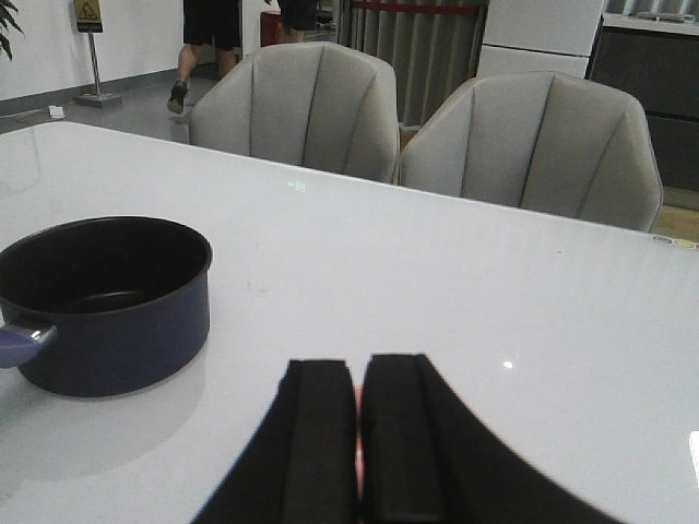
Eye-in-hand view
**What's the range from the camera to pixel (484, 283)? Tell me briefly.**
Approximately 61.5 cm.

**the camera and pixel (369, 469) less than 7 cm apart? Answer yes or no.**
no

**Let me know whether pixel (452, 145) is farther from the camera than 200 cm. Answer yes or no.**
no

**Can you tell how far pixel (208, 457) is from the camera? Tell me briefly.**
The camera is 37.8 cm from pixel (208, 457).

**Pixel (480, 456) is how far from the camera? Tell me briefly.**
The depth is 7.6 cm.

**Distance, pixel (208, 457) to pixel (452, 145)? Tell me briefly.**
I'd say 80.0 cm.

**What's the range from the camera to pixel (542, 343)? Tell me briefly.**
It's 52.0 cm away.

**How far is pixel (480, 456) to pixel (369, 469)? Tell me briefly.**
Close to 1.8 cm.

